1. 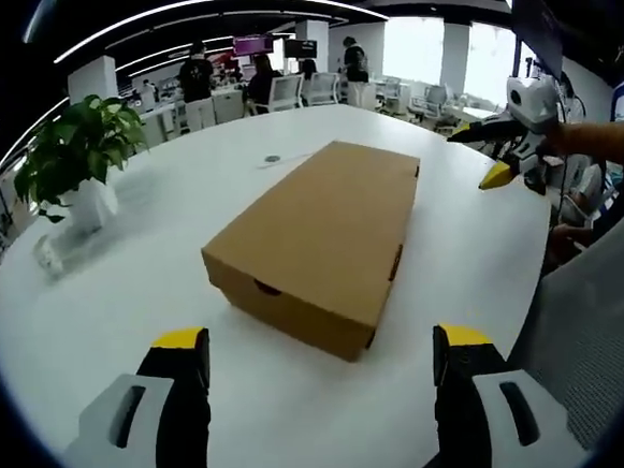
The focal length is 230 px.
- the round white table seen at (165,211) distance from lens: 39.1 centimeters.
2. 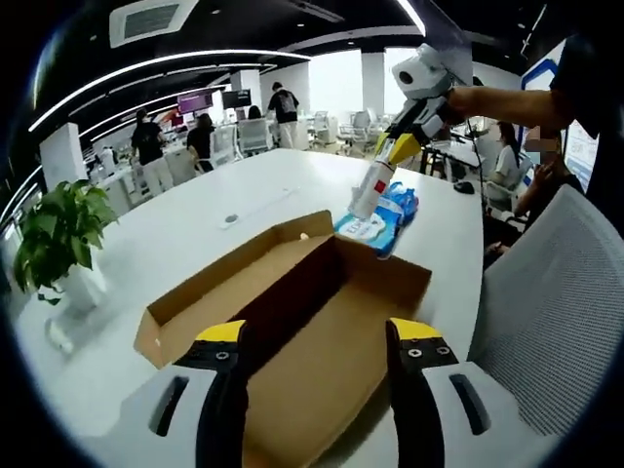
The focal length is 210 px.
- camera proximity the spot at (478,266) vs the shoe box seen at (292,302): The shoe box seen at (292,302).
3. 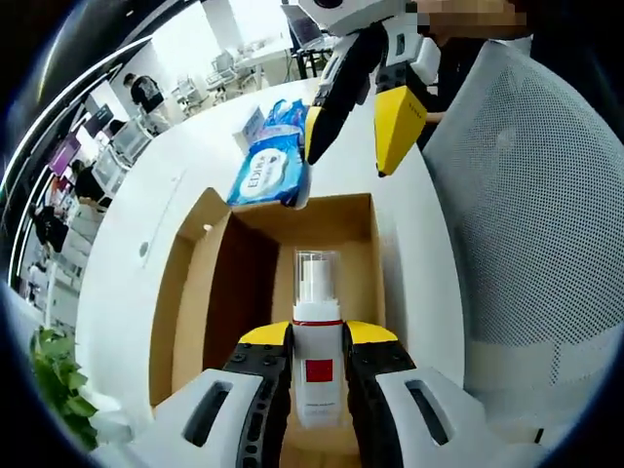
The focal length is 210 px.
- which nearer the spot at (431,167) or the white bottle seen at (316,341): The white bottle seen at (316,341).
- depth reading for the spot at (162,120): 225.5 centimeters.
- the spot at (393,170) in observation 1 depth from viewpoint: 27.9 centimeters.
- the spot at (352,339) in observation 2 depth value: 24.9 centimeters.
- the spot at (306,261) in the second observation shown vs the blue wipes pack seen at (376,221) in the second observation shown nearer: The spot at (306,261) in the second observation shown.
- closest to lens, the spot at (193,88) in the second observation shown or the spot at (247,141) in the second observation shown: The spot at (247,141) in the second observation shown.
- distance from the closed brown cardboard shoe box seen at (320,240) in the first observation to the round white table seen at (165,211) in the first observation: 37.2 centimeters.
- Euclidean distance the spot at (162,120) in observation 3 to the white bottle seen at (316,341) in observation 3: 383.5 centimeters.
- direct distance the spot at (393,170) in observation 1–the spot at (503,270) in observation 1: 23.3 centimeters.
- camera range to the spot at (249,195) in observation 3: 30.0 centimeters.
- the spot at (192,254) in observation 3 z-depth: 29.4 centimeters.
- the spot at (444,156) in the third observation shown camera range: 27.6 centimeters.
